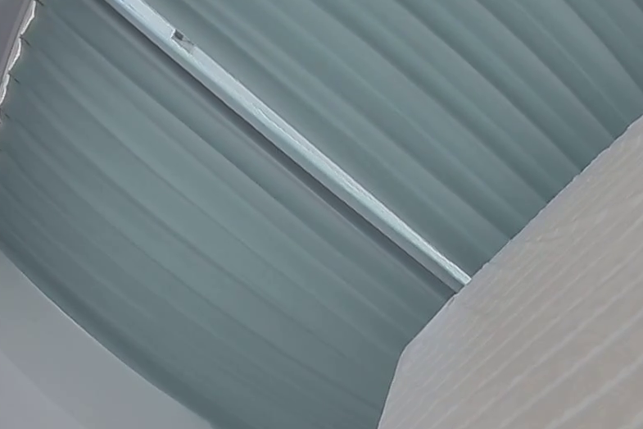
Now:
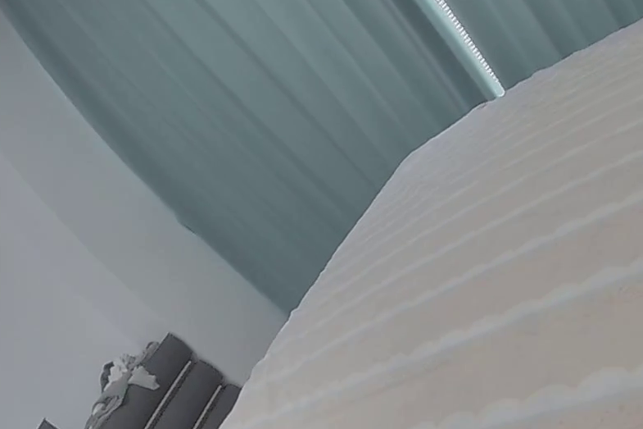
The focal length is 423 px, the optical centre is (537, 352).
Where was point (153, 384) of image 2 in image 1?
out of view
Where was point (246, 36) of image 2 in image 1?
[244, 270]
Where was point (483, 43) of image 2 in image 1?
[439, 239]
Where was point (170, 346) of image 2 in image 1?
out of view
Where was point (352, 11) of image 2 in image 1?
[327, 237]
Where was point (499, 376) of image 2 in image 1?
out of view
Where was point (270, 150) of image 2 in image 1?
[285, 359]
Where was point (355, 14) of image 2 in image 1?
[330, 239]
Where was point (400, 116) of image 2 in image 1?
[388, 312]
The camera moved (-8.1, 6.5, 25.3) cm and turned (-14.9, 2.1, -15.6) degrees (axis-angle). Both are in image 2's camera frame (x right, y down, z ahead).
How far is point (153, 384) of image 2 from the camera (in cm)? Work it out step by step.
Same point in image 1: out of view, so can't triangulate
Estimated depth ≈ 139.2 cm
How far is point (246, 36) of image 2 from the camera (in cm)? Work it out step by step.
Same point in image 1: (244, 270)
Lens distortion: too large to triangulate
Estimated depth ≈ 112.1 cm
